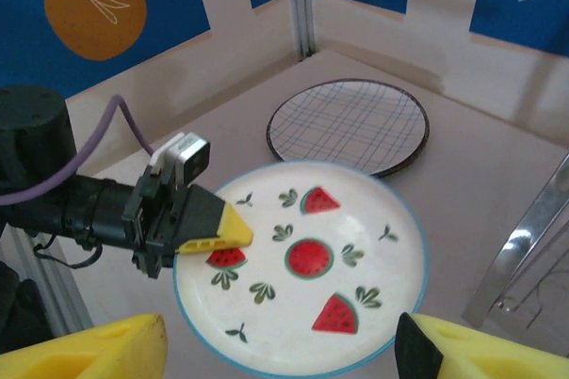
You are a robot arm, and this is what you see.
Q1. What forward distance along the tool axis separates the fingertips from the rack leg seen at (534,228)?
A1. 19.2 cm

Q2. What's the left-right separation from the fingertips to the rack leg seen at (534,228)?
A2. Right by 20.9 cm

